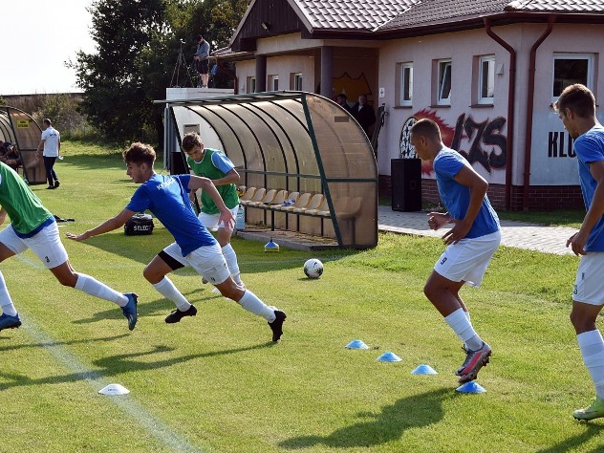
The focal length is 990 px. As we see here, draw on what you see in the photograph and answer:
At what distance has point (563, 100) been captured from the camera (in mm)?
6161

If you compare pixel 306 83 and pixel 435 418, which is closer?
pixel 435 418

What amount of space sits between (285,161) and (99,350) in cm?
1063

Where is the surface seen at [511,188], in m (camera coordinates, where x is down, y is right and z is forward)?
(-0.80, 4.44, 21.07)

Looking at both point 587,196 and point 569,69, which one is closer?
point 587,196

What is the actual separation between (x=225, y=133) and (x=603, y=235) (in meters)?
14.9

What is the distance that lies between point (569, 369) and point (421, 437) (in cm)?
232

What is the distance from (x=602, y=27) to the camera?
21157mm

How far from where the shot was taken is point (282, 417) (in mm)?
6552

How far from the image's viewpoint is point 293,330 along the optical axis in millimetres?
9605

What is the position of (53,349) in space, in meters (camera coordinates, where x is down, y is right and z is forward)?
(1.09, -2.20, 8.71)

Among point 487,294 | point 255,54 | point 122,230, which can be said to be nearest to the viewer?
point 487,294

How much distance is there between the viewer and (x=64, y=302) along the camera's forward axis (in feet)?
36.5

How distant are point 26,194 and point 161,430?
3.75 meters

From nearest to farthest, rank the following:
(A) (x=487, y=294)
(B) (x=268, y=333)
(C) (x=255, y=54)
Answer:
1. (B) (x=268, y=333)
2. (A) (x=487, y=294)
3. (C) (x=255, y=54)

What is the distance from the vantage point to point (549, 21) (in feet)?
67.1

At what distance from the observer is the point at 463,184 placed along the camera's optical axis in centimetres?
709

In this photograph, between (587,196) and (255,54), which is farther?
(255,54)

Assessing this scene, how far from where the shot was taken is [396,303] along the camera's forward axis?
36.8 ft

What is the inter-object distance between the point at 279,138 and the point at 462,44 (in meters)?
6.31

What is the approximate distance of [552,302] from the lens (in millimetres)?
11221

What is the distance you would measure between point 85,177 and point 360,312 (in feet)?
91.1

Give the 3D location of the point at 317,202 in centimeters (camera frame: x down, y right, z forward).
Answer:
(-43, 28, 1755)
